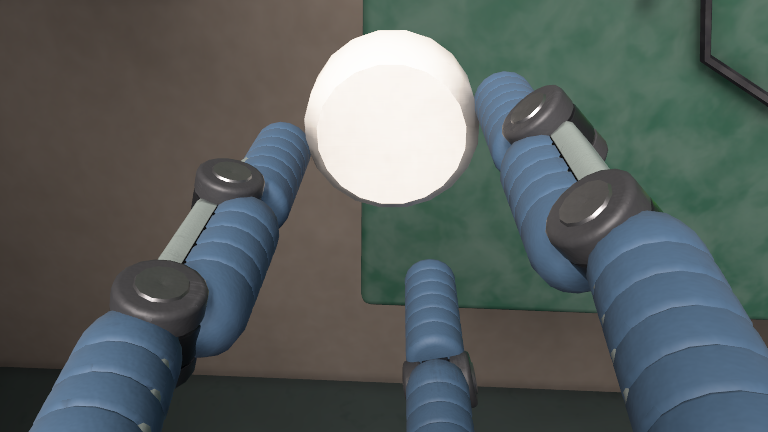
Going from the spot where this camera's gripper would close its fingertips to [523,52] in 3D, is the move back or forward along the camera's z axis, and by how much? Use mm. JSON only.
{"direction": "forward", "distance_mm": 379}

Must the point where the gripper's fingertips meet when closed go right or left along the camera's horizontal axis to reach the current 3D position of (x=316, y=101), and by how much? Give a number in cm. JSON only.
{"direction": "left", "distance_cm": 2.4}

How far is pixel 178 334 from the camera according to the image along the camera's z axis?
0.096m

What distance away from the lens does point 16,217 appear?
1572mm

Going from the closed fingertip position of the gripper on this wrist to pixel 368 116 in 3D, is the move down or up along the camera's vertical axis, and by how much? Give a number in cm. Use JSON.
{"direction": "up", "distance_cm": 2.2}

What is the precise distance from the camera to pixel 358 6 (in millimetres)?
1283

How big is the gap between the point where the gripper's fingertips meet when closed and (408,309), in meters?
0.032

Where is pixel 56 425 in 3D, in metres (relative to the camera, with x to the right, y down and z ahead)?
(-0.040, 0.026, 0.075)

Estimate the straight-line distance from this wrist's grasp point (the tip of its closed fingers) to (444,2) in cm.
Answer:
40.5

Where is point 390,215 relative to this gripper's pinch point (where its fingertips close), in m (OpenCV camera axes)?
(0.001, 0.004, 0.467)

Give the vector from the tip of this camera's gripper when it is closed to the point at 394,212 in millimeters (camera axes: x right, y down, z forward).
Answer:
(5, 1, 465)

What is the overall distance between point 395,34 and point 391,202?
0.150 feet

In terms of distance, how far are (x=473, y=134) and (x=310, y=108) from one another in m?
0.044

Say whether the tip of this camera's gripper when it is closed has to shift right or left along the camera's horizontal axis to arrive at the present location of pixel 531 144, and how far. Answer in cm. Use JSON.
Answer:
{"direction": "right", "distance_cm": 2.3}

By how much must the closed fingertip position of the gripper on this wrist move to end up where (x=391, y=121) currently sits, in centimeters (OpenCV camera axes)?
(-0.4, -2.1, -0.6)

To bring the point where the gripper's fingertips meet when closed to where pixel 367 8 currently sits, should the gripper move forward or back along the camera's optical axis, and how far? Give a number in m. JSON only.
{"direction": "forward", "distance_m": 0.367}

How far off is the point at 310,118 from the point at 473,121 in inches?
1.72

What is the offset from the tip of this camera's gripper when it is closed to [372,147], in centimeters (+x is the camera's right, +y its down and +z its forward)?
(-0.9, -1.4, -0.3)

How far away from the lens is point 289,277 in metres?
1.639

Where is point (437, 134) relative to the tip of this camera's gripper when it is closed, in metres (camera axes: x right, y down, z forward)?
(0.008, -0.017, -0.005)
